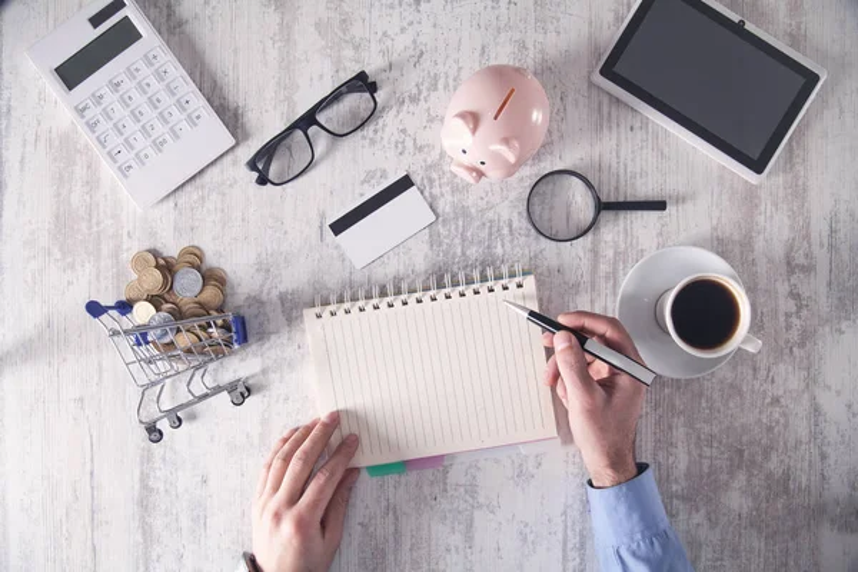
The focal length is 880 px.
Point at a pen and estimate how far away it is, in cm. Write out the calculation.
Location: (589, 345)
Endpoints: (504, 301), (652, 379)
Size in the image = sqrt((652 - 504)^2 + (379 - 301)^2) = 167 px
Physical size: about 13.6 cm
Distance from the camera = focal length * physical size / size in the image = 880 * 13.6 / 167 = 71.7 cm
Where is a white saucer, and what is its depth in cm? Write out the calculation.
Location: (647, 299)
Endpoints: (662, 375), (669, 248)
Size in the image = sqrt((669 - 662)^2 + (375 - 248)^2) = 127 px
Physical size: about 11.3 cm
Distance from the camera = focal length * physical size / size in the image = 880 * 11.3 / 127 = 78.3 cm
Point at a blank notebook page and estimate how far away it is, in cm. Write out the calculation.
Location: (434, 373)
Endpoints: (316, 373), (542, 371)
Size in the image = sqrt((542 - 316)^2 + (373 - 371)^2) = 226 px
Physical size: about 20.6 cm
Distance from the camera = focal length * physical size / size in the image = 880 * 20.6 / 226 = 80.2 cm
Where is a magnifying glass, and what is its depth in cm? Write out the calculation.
Location: (572, 205)
Endpoints: (528, 206), (667, 205)
Size in the image = sqrt((667 - 528)^2 + (206 - 205)^2) = 139 px
Physical size: about 12.9 cm
Distance from the camera = focal length * physical size / size in the image = 880 * 12.9 / 139 = 81.7 cm
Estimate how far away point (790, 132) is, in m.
0.80
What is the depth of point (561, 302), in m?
0.82
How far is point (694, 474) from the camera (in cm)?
81.9
